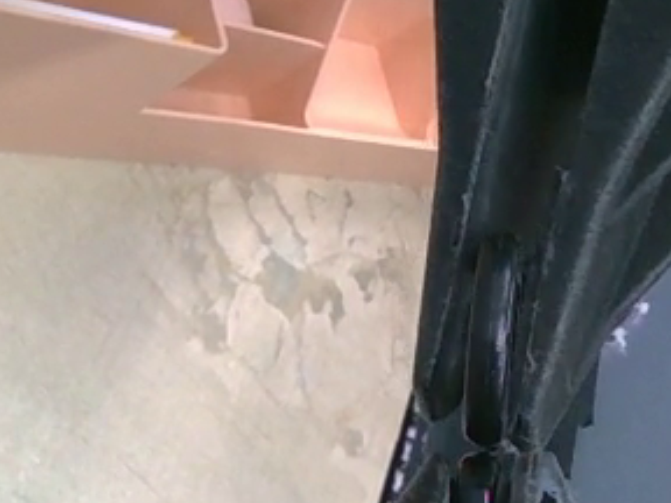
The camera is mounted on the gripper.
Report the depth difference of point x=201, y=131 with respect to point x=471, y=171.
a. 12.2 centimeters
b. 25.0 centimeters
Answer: b
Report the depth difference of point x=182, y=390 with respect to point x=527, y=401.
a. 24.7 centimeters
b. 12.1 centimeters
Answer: a
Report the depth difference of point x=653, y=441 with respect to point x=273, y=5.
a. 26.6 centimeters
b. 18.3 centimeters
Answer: b
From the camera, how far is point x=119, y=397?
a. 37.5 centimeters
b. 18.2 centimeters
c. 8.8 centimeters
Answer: a
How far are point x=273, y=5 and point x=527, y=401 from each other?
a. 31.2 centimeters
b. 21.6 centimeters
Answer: a
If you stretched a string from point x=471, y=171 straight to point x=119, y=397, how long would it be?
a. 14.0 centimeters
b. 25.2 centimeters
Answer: b
